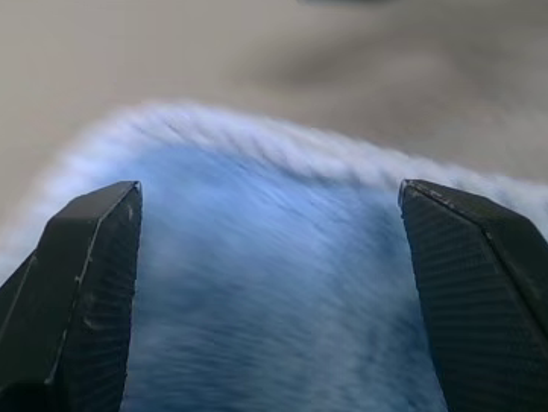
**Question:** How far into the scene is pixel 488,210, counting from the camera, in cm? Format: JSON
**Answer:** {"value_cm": 8.3}

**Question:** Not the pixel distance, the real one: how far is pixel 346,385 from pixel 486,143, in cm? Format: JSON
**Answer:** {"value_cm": 12.5}

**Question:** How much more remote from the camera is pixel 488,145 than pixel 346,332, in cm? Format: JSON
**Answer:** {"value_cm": 9.2}

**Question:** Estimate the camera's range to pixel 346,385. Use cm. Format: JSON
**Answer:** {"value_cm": 10.1}

